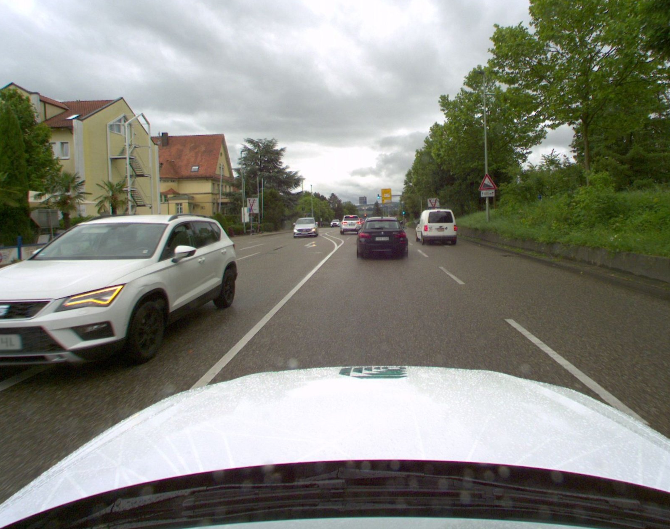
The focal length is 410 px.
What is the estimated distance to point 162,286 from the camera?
5.03m

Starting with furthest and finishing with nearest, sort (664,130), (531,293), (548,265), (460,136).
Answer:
(664,130) > (460,136) > (548,265) > (531,293)

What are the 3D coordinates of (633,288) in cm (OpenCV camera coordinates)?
(601, 48, 789)

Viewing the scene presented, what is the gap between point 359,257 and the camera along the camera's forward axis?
549 inches

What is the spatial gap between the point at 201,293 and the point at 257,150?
64.3 meters

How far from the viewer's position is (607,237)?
9.71 meters

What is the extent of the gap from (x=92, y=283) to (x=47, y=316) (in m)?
0.44

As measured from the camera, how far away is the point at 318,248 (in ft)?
65.4

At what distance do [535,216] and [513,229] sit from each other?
0.97m

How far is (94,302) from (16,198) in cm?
1782

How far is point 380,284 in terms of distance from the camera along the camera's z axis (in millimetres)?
9074

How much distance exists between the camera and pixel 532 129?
2286cm

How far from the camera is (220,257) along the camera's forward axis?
682 centimetres

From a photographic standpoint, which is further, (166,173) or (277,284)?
(166,173)

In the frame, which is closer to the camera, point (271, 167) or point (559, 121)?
point (559, 121)

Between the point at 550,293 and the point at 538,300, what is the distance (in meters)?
0.81

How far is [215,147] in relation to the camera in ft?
229

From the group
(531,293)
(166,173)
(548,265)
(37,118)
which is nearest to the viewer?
(531,293)

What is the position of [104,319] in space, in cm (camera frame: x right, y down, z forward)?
(-223, 50, 428)

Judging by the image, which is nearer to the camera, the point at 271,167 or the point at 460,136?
the point at 460,136

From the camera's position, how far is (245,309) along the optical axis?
701cm

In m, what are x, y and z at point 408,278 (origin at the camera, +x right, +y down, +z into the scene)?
(1.74, 0.31, 9.55)

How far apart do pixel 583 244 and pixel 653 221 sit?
1.91m
